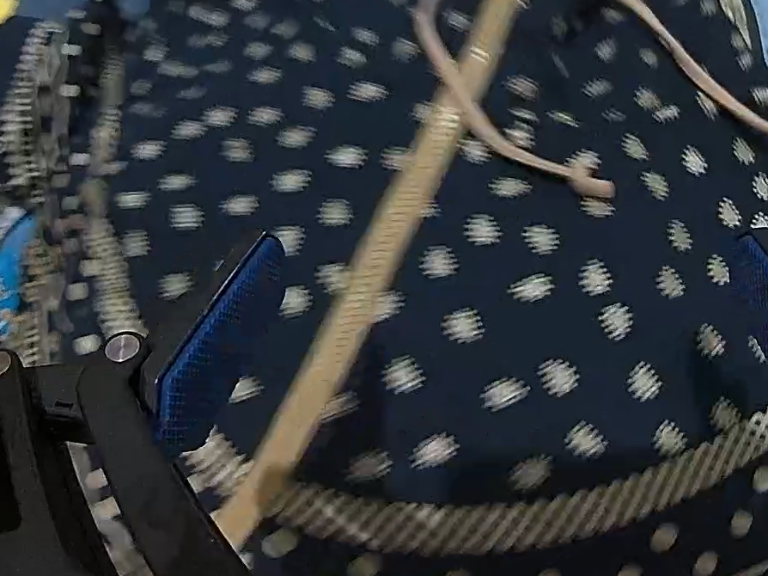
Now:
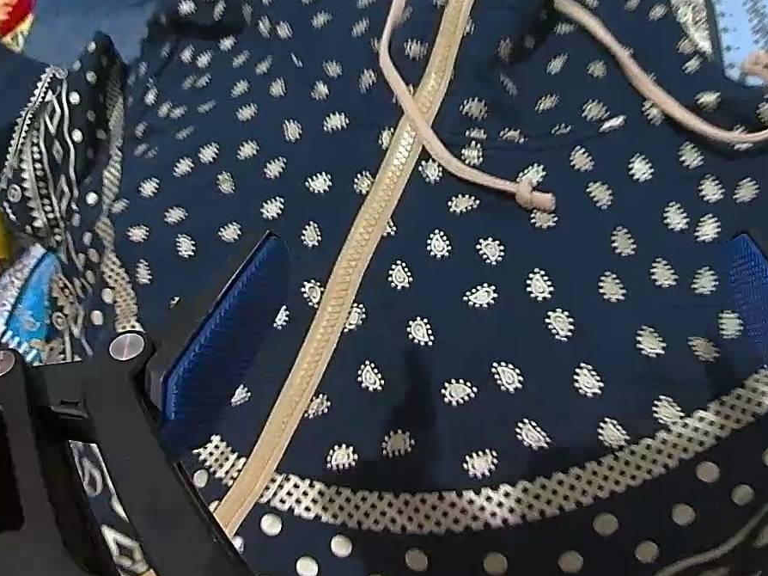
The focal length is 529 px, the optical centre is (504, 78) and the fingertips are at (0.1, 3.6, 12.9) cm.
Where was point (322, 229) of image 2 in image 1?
[352, 206]
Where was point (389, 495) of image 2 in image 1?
[428, 507]
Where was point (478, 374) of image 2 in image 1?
[529, 373]
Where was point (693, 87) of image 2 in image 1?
[747, 82]
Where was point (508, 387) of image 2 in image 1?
[561, 388]
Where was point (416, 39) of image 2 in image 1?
[460, 10]
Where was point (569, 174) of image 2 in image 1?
[623, 162]
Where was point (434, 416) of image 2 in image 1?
[480, 419]
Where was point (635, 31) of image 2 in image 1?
[683, 24]
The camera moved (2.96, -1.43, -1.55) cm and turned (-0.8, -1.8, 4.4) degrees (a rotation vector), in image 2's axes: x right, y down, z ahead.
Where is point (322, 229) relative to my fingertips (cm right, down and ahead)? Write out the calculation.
In image 1: (352, 206)
Lens distortion: too large to triangulate
Estimated depth ~ 21.6 cm
Right of the camera ~ -8.0 cm
Down from the camera ~ 6.6 cm
Offset = (right, down, depth) - fingertips = (-8.0, 6.6, 21.6) - (0.1, 3.6, 12.9) = (-8.1, 3.0, 8.7) cm
Would the fingertips close on that exact spot? no
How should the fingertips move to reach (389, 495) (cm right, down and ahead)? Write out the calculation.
In image 1: (428, 507)
Lens distortion: too large to triangulate
Estimated depth ~ 13.8 cm
Right of the camera ~ -4.0 cm
Down from the camera ~ 14.5 cm
Offset = (right, down, depth) - fingertips = (-4.0, 14.5, 13.8) - (0.1, 3.6, 12.9) = (-4.1, 10.9, 0.9) cm
Would the fingertips close on that exact spot? no
